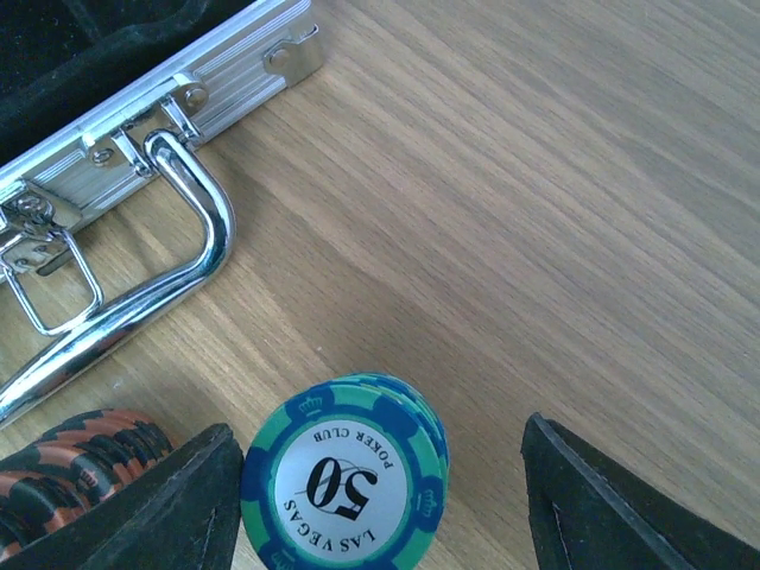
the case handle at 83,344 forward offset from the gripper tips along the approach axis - 3.2 cm.
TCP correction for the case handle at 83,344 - Left: 8.0 cm, then up: 0.3 cm.
